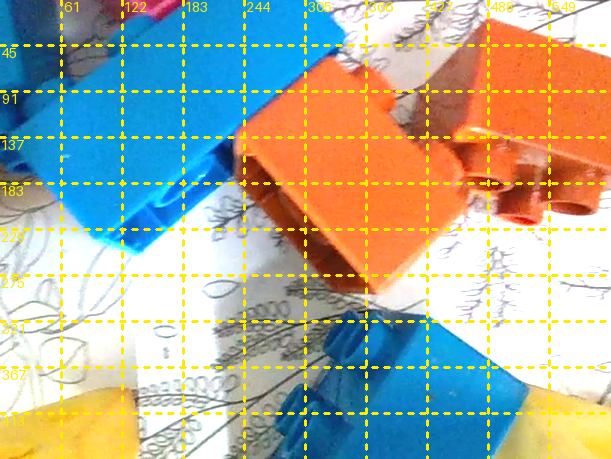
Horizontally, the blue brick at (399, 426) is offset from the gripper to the right.
